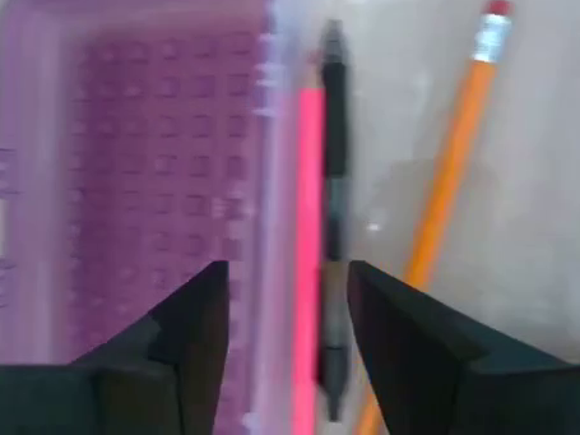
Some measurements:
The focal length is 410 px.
**Question:** If the image were rotated 90 degrees counterclockwise, would the orange pencil near column 441, row 194 be below or above the black pen near column 333, row 194?
**Answer:** Above.

**Question:** Suppose the picture is spun 180°: on which side of the black pen near column 333, row 194 does the orange pencil near column 441, row 194 land, left or right?
**Answer:** Left.

